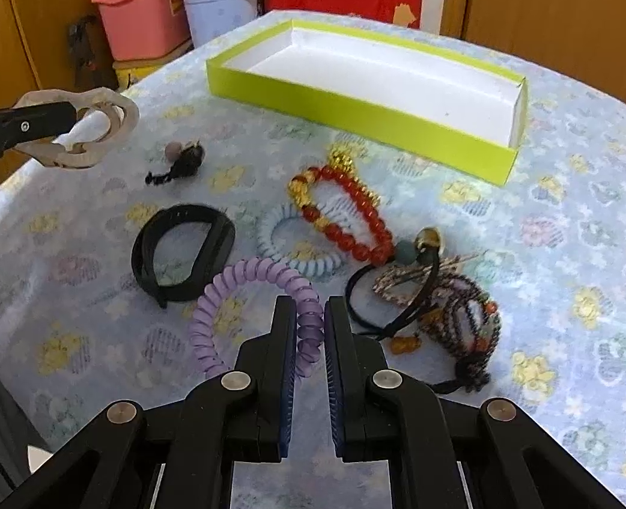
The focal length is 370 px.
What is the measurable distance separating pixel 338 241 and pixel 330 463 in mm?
111

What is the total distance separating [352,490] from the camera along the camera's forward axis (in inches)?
5.10

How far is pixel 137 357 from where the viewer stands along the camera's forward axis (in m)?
0.16

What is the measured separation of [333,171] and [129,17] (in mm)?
832

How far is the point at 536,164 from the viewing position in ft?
0.84

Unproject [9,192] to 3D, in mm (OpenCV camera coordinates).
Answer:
(-267, -46, 241)

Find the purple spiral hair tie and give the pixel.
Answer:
(249, 311)

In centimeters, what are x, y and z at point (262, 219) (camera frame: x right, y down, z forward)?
(-3.1, -2.1, 22.1)

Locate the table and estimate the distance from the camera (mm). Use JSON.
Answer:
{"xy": [428, 216], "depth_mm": 222}

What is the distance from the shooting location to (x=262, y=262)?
0.459ft

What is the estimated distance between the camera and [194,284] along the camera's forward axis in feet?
0.58

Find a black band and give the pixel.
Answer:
(183, 251)

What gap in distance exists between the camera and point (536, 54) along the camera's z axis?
844 mm

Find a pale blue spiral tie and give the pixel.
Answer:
[303,245]

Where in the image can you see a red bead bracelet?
(345,212)

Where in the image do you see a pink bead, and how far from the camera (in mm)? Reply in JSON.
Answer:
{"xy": [173, 149], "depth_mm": 251}

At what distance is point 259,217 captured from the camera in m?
0.22

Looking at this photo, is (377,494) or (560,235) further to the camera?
(560,235)

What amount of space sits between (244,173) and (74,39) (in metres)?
0.82

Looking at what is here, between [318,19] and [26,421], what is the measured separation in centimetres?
57.0

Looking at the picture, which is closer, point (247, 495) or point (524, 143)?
point (247, 495)

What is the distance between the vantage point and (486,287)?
19.0 cm

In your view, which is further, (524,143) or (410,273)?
(524,143)
